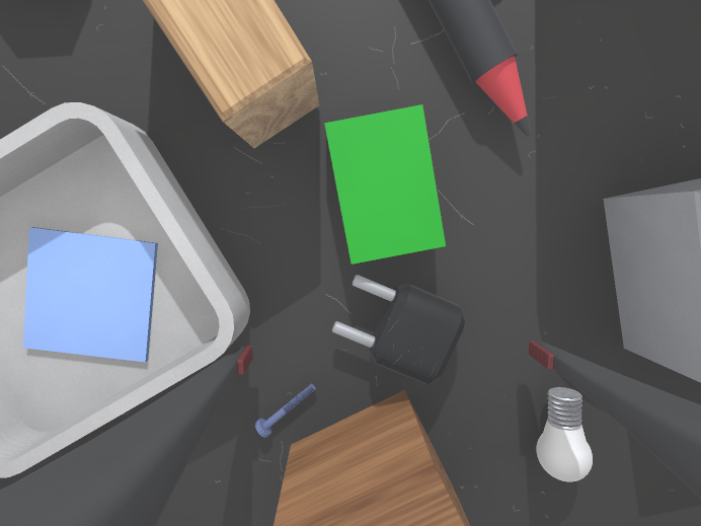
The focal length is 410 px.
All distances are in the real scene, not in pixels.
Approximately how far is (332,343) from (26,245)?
0.12m

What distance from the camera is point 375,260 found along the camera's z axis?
6.34 inches

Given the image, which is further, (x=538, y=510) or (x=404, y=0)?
(x=538, y=510)

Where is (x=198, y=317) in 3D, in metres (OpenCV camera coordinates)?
(-0.059, 0.021, 0.158)

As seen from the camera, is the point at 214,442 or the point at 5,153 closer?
the point at 5,153

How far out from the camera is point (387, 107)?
0.15 meters

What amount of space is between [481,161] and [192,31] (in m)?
0.11

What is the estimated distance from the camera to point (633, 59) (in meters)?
0.16

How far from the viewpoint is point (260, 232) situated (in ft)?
0.52

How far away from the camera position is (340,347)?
0.16 metres

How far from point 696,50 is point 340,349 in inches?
6.95

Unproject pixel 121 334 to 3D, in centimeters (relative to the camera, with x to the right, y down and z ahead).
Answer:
(-8.7, 2.7, 15.6)

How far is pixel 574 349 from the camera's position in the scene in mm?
167

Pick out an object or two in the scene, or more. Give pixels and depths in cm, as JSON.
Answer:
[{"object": "tile", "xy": [89, 294], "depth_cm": 15.4}, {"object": "bolt", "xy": [266, 425], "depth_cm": 16.1}, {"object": "charger", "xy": [410, 330], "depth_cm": 14.5}, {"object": "block", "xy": [369, 480], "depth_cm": 12.2}, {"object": "tray", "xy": [100, 201], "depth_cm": 15.3}, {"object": "bulb", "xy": [564, 437], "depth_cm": 15.4}]

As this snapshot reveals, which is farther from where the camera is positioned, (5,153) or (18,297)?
(18,297)

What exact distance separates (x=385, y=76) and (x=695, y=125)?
0.396 ft

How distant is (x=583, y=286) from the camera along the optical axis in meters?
0.16

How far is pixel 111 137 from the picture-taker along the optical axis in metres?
0.13
